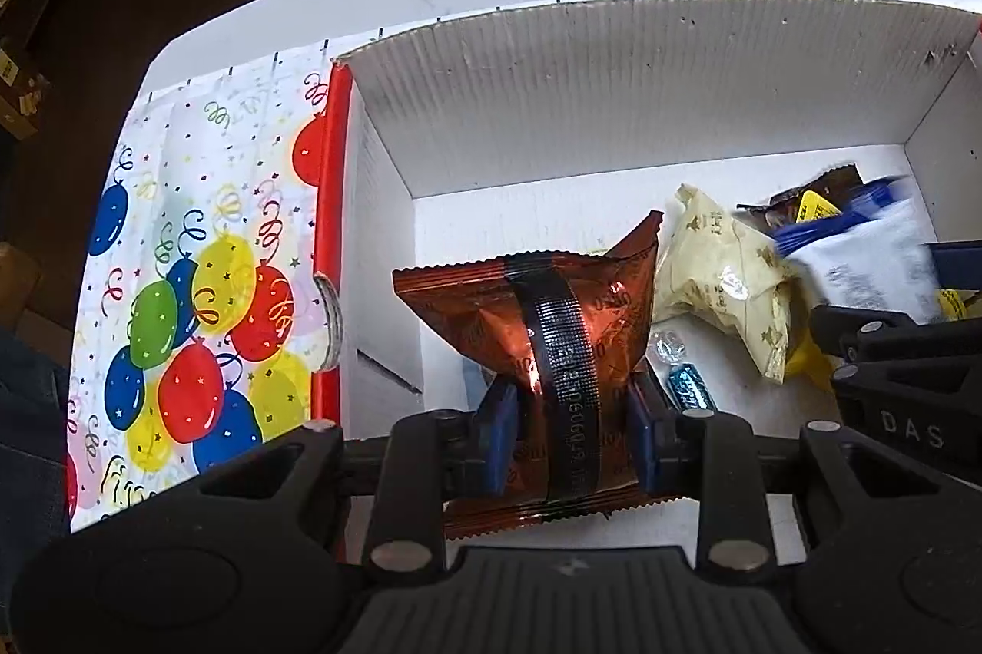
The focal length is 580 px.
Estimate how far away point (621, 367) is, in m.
0.149
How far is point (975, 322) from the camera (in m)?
0.121
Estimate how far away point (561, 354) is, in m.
0.145
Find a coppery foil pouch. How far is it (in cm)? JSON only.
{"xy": [562, 322], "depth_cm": 14.8}
